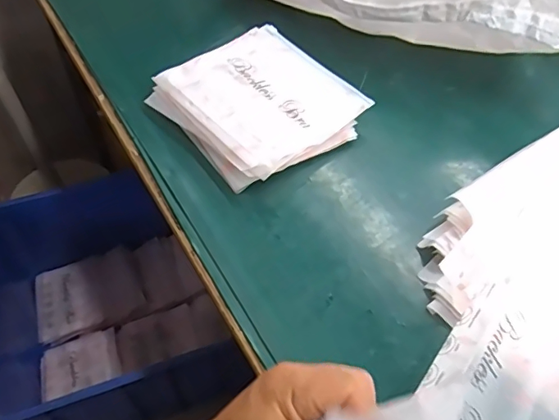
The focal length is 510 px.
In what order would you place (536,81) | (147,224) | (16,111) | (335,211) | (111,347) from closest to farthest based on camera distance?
(335,211)
(536,81)
(111,347)
(147,224)
(16,111)

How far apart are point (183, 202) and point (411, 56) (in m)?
0.37

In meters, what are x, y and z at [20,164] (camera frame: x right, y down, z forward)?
(-0.807, -0.142, 1.579)

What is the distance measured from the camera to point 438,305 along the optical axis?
0.45m

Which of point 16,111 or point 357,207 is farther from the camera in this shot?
point 16,111

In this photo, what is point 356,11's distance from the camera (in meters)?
0.61

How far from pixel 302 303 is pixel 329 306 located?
24 millimetres

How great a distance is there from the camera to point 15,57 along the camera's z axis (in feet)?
4.29

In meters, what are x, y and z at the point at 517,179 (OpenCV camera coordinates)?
(0.234, -0.030, 0.498)

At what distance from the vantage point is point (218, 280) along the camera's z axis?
458 mm

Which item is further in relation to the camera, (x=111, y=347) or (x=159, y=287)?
(x=159, y=287)

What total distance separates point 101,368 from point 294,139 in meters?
0.84

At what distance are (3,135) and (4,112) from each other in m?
0.09

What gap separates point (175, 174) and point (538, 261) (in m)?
0.36

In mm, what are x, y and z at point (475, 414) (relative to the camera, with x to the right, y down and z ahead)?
(151, 157, 389)

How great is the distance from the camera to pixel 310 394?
27.8cm

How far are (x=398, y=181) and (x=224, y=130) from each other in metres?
0.19

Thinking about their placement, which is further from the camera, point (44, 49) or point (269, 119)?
point (44, 49)

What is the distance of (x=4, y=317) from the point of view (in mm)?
1139

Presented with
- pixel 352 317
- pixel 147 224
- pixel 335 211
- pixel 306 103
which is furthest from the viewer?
pixel 147 224

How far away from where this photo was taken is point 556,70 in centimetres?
68.1

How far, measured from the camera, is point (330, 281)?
459mm

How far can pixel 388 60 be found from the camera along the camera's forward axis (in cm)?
66.6
